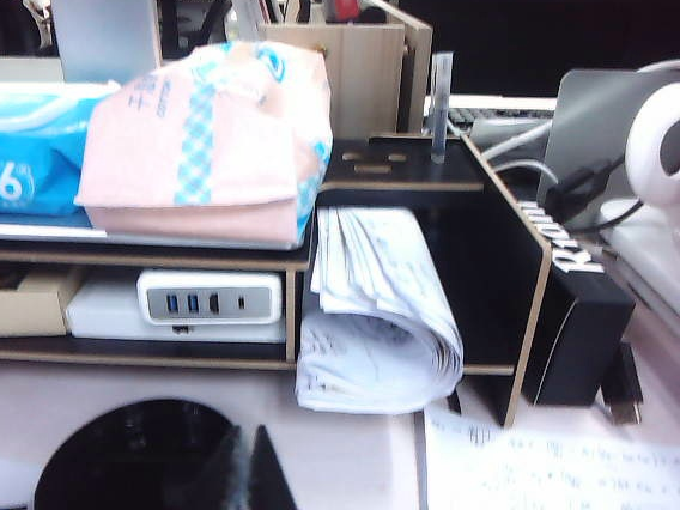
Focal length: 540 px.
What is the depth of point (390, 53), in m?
0.448
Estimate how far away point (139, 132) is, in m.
0.269
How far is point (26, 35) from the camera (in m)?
2.827
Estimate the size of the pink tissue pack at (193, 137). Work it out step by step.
Actual size ≈ 13.4 cm
Edges: (89, 128), (329, 149)
Size in pixels = √((329 − 89)² + (149 − 128)²) = 241 px
